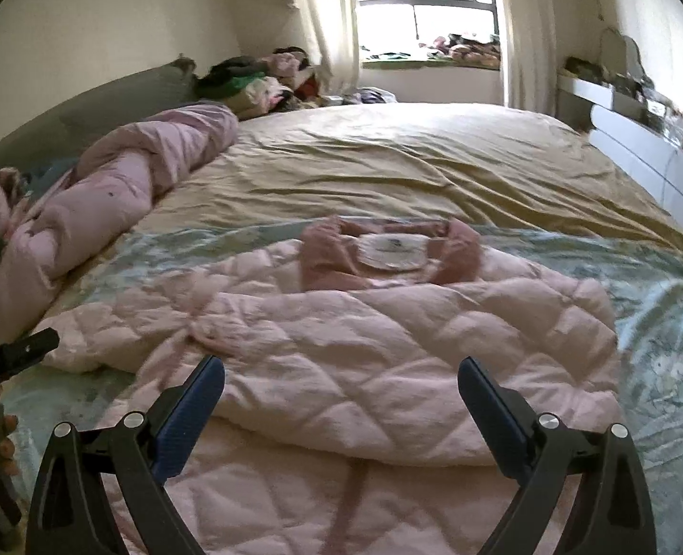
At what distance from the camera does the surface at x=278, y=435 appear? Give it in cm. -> 20.8
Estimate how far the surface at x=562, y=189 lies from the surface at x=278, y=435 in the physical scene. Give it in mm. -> 678
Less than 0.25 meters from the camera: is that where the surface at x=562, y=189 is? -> No
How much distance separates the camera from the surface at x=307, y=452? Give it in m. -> 0.207
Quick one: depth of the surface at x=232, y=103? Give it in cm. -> 152.2
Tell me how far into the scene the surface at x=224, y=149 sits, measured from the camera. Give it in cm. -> 107.7
